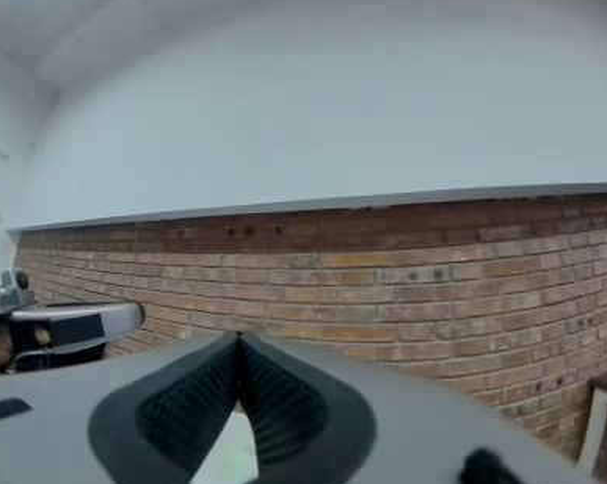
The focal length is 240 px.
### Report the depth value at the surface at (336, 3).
99 cm

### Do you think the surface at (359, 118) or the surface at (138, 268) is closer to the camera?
the surface at (359, 118)

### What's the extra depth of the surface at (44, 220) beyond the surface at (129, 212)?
14 cm

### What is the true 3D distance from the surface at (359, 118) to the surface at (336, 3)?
91 cm

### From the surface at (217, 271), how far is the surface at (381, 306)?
60 cm

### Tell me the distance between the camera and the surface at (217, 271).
88 cm

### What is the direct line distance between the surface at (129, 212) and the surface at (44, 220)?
95 cm

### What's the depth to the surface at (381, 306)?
77 cm

